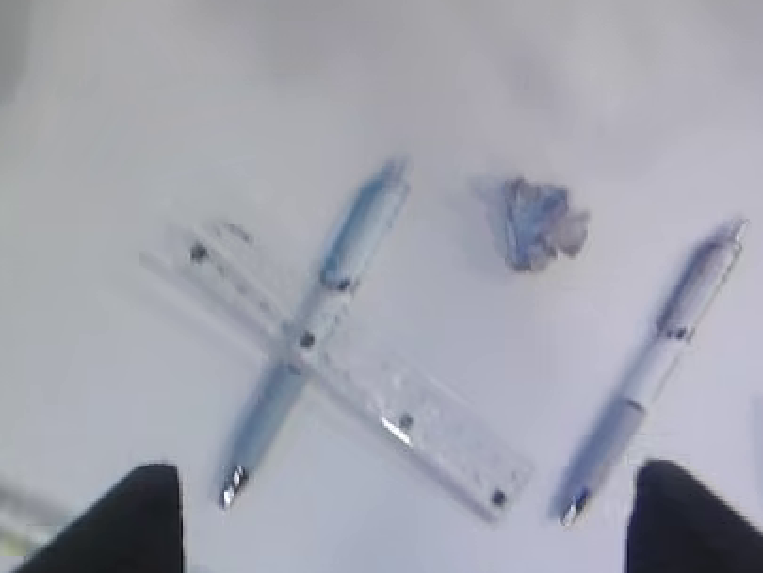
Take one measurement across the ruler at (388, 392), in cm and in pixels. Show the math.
Actual size ≈ 16.6 cm
Edge pixels: (171, 230), (521, 492)
Apparent size = sqrt((521 - 171)^2 + (492 - 230)^2) = 437 px
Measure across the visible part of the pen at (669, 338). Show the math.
Actual size ≈ 14.9 cm
Edge pixels: (562, 521), (740, 219)
Apparent size = sqrt((740 - 562)^2 + (521 - 219)^2) = 351 px
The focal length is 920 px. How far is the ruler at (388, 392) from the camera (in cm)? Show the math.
Distance from the camera = focal length * actual size / apparent size = 920 * 16.6 / 437 = 34.9 cm
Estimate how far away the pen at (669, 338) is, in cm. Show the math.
Distance from the camera = focal length * actual size / apparent size = 920 * 14.9 / 351 = 39.1 cm
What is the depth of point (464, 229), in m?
0.364
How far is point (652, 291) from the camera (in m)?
0.384
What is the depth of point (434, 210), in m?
0.361
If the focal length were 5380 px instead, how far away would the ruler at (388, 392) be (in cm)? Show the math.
Distance from the camera = focal length * actual size / apparent size = 5380 * 16.6 / 437 = 204.4 cm
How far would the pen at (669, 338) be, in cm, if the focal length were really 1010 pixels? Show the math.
Distance from the camera = focal length * actual size / apparent size = 1010 * 14.9 / 351 = 42.9 cm
